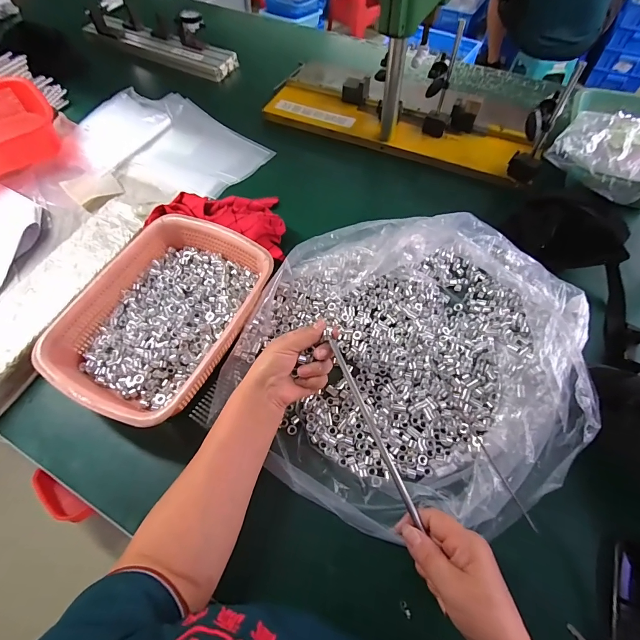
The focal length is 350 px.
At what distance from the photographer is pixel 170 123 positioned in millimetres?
791

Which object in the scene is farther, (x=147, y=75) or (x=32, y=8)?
(x=32, y=8)

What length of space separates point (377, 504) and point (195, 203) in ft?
1.836

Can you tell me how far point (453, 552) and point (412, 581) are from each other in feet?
0.287

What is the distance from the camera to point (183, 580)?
0.334 metres

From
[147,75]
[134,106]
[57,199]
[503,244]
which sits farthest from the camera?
[147,75]

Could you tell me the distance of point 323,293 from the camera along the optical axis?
21.18 inches

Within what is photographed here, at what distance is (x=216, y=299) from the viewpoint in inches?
21.07

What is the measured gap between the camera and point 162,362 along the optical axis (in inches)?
19.04

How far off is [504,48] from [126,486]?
8.151 ft

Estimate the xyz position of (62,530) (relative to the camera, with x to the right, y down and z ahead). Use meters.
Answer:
(-0.923, 0.756, 1.253)

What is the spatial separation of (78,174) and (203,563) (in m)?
0.746

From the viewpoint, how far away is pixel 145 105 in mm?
797

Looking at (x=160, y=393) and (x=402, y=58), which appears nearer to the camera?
(x=160, y=393)

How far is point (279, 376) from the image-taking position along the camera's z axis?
406mm

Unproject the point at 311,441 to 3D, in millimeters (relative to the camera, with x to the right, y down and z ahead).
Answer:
(-11, 155, 446)

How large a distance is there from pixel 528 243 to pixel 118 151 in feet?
2.691

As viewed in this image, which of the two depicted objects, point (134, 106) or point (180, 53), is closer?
point (134, 106)

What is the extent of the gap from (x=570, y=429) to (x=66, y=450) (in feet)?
2.016

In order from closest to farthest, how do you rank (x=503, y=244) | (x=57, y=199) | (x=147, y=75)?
(x=503, y=244) → (x=57, y=199) → (x=147, y=75)

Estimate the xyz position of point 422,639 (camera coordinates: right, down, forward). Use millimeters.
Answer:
(102, 320, 350)

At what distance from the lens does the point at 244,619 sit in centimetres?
25.0

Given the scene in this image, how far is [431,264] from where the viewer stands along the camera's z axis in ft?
1.865
